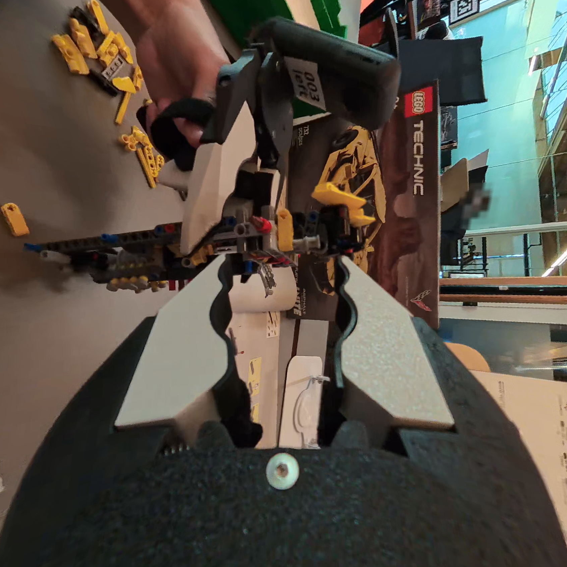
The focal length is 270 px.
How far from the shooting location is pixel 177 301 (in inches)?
3.92

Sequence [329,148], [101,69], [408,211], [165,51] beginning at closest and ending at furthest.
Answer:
[165,51]
[101,69]
[408,211]
[329,148]

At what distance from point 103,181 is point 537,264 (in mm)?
4789

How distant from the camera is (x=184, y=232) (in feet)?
0.498

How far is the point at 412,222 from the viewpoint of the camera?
16.69 inches

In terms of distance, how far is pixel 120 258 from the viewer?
0.203m

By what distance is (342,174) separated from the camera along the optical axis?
483 mm

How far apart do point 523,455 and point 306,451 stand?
0.147 feet

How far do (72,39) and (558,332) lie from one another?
4310mm

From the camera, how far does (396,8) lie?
231.0 centimetres

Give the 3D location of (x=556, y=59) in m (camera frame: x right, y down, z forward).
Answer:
(3.730, -3.052, 3.664)

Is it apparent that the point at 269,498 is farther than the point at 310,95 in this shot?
No

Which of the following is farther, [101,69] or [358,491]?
[101,69]

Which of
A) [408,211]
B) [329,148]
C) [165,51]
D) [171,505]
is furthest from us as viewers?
[329,148]

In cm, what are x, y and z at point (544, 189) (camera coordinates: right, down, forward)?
(329.3, -117.7, 337.5)

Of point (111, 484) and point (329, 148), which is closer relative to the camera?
point (111, 484)

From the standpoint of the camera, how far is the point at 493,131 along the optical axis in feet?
12.233

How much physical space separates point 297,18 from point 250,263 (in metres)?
0.557

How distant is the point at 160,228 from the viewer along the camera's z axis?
17.4 centimetres

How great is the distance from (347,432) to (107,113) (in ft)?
1.107

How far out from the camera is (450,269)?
3.425 meters

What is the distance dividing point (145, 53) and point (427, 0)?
368.9 cm

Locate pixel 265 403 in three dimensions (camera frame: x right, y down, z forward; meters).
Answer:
(-0.032, 0.208, 0.466)
